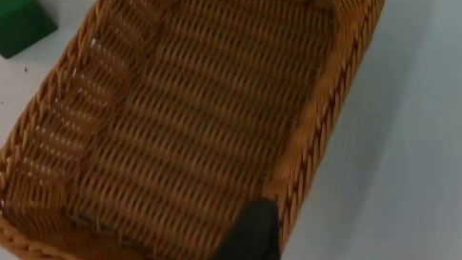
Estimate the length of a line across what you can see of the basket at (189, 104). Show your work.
Actual size ≈ 19.6 cm
Opposite edges: (63, 53), (320, 159)
Size in the image = √((320 - 63)² + (159 - 53)²) = 278 px
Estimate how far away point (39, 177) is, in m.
0.41
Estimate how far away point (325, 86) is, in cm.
41.9
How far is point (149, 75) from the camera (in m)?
0.47
